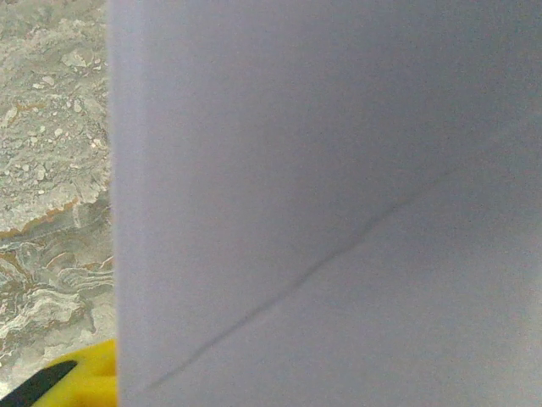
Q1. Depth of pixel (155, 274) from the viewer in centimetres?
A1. About 17 cm

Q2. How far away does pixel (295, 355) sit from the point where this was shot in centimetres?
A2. About 16 cm

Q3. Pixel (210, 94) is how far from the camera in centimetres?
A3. About 16 cm

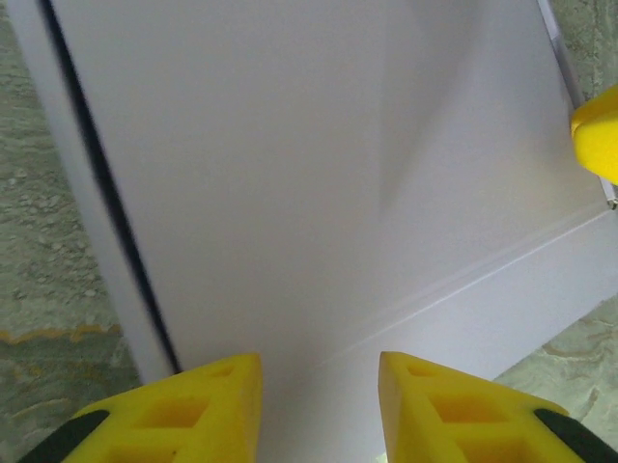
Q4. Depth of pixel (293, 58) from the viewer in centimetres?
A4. About 12 cm

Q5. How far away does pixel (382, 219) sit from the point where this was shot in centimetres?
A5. About 12 cm

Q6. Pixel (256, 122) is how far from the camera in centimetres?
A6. About 11 cm

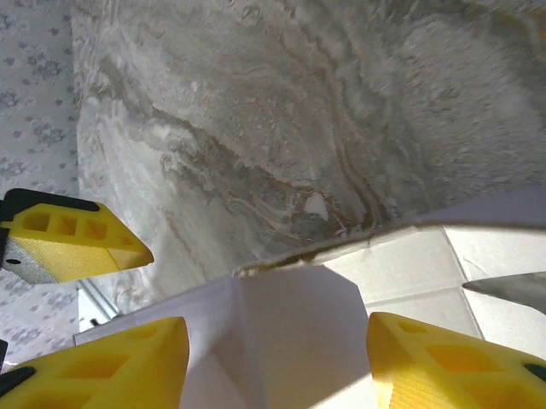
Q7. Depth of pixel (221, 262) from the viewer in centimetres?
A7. About 33 cm

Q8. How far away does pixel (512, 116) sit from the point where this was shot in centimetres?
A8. About 16 cm

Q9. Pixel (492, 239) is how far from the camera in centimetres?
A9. About 17 cm

